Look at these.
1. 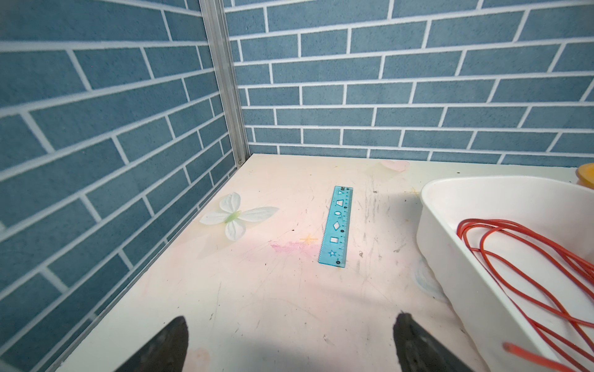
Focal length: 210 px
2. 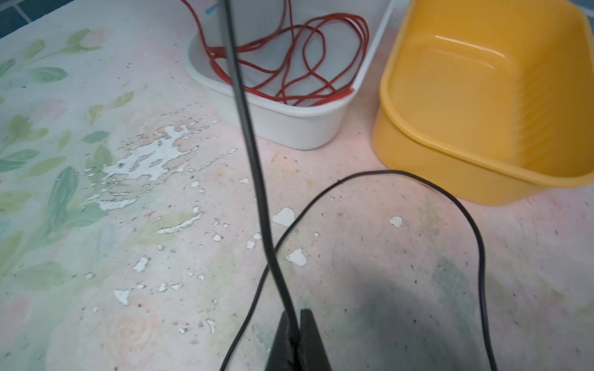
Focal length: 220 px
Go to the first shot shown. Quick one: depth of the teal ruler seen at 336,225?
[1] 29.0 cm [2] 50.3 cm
[1]

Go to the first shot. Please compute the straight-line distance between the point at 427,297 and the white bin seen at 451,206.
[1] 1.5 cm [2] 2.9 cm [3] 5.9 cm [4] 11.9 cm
[4]

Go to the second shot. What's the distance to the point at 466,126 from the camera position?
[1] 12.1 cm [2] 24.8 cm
[2]

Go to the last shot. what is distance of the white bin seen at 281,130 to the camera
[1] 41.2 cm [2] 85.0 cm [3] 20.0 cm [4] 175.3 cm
[3]

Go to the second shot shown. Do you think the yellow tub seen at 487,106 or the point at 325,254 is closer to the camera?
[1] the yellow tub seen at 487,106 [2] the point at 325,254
[2]

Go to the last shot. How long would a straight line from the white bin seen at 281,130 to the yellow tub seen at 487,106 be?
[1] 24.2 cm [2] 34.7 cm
[1]

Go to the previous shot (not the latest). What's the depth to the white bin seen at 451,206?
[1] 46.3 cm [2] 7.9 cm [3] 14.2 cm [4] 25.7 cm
[4]

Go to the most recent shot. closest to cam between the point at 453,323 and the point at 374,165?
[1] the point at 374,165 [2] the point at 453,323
[2]

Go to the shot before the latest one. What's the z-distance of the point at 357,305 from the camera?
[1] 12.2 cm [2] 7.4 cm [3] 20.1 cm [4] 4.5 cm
[3]

